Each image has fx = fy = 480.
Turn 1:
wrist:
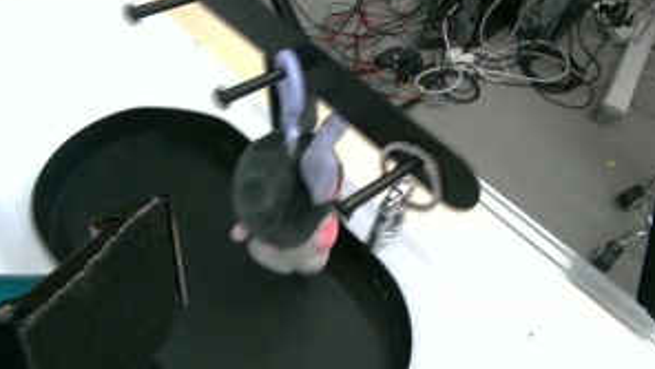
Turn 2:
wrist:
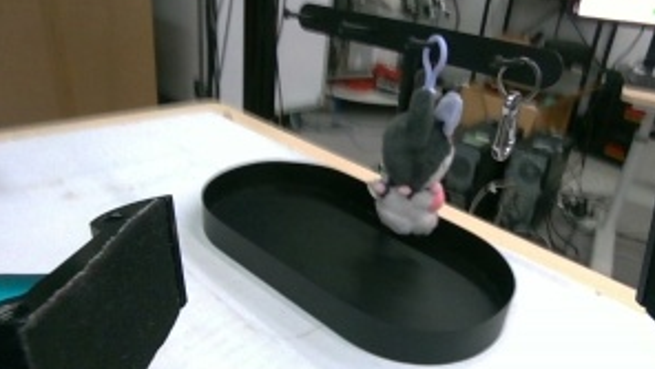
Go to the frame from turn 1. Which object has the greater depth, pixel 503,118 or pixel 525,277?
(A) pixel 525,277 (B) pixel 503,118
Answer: B
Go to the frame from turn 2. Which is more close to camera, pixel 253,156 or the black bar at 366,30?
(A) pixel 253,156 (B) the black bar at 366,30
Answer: B
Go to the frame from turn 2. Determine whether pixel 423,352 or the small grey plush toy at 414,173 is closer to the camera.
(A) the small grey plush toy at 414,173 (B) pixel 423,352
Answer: B
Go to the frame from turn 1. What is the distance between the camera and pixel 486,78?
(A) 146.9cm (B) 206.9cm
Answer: A
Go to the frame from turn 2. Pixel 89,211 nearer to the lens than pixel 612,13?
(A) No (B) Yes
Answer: B
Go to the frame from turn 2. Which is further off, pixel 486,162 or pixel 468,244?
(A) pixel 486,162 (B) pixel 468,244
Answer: A
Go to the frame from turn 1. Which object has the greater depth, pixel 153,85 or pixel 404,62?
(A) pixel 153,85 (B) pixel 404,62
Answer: B
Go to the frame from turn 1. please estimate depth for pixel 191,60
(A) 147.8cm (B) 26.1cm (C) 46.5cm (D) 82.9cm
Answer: C
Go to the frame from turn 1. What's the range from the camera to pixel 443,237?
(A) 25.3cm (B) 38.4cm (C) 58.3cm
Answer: B
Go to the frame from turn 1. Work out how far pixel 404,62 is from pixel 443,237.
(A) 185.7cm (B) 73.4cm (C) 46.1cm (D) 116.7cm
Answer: D
